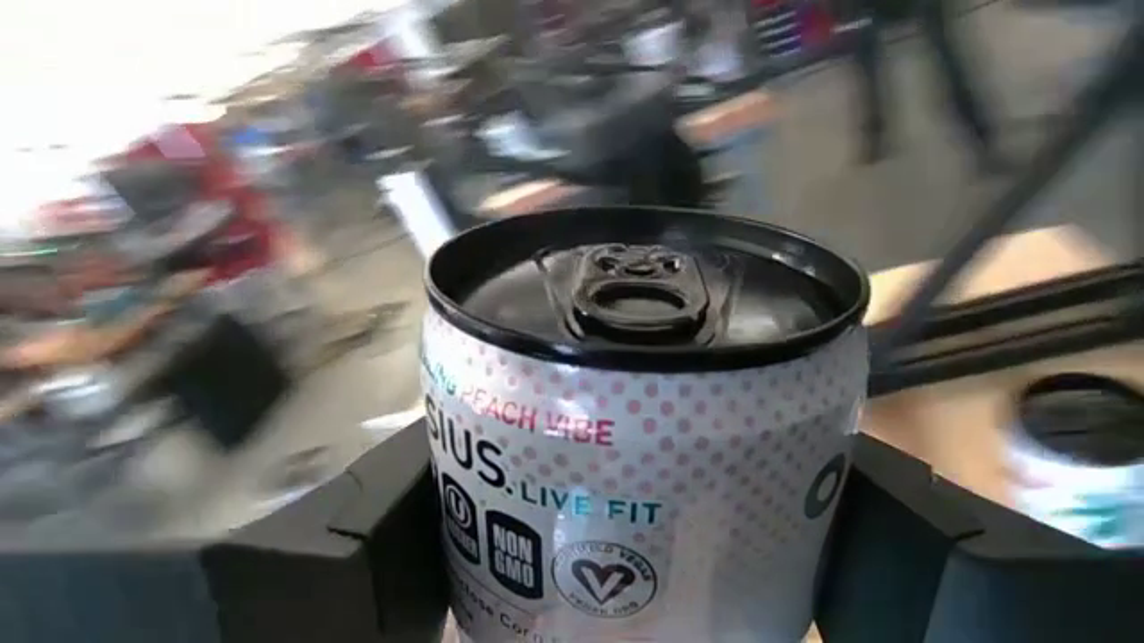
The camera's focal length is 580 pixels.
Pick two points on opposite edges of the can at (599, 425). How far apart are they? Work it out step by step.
Physical size ≈ 5.0 cm
Edges: (428, 425), (855, 425)
Size in pixels = 855 - 428 = 427 px
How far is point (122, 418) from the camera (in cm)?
310.9
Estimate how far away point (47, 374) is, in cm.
298.4
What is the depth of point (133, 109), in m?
3.718
